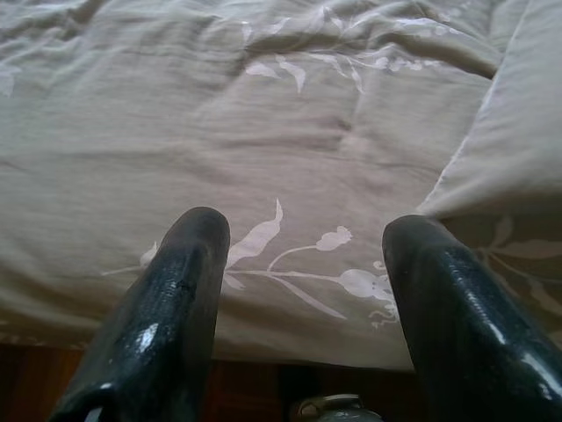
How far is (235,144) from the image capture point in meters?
0.317

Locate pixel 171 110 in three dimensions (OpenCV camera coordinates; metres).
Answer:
(-0.101, -0.093, 0.329)

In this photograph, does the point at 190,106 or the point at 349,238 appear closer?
the point at 349,238

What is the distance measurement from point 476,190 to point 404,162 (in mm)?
85

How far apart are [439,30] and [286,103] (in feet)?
0.585

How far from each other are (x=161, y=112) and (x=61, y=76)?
0.365ft

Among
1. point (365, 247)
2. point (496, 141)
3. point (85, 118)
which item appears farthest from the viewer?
point (85, 118)

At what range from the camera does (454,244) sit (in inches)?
3.01

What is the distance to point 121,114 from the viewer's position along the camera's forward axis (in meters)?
0.328

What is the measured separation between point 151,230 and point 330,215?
0.486 feet

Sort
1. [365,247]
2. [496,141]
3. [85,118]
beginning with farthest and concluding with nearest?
[85,118]
[365,247]
[496,141]

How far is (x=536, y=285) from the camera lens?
24.0cm

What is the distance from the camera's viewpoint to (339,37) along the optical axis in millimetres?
352

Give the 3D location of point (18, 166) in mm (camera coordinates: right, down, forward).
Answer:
(-232, -39, 313)

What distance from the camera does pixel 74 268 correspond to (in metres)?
0.288

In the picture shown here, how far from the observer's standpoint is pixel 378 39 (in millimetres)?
352

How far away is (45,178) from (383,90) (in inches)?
12.44

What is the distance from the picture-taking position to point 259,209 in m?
0.296

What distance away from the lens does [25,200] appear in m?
0.302

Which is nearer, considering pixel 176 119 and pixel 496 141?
pixel 496 141

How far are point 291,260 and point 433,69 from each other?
0.767 feet

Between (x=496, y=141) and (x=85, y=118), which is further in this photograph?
(x=85, y=118)

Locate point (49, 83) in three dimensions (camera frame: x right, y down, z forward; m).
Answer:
(-0.223, -0.123, 0.341)
